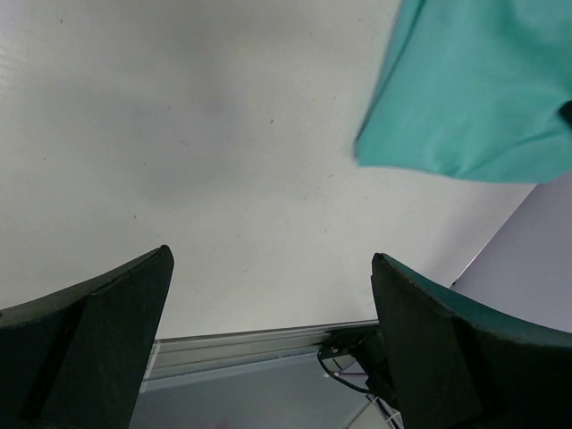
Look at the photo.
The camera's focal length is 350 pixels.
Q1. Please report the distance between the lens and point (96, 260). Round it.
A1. around 0.30 meters

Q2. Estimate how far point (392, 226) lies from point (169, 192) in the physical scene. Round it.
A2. around 0.33 meters

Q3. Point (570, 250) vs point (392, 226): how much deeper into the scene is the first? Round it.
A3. around 0.17 meters

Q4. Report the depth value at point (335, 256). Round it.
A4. around 0.47 meters

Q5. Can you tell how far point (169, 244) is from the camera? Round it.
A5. around 0.33 meters

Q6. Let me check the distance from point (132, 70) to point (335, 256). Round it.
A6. around 0.33 meters

